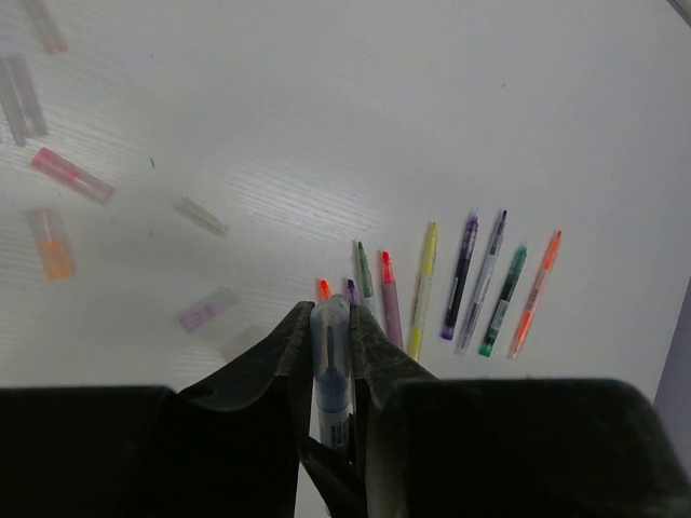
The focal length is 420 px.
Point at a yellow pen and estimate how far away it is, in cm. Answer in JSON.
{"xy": [430, 250], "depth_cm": 36.1}
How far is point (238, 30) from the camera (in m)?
0.27
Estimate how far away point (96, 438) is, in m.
0.03
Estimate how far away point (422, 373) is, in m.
0.09
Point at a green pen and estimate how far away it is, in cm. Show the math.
Pixel: (519, 258)
Edges: (484, 355), (525, 243)
Span in the image = sqrt((525 - 484)^2 + (355 - 243)^2) = 119 px
Real span ≈ 12.0 cm
Distance from the camera = focal length * real span / span in the image = 420 * 12.0 / 119 = 42.4 cm
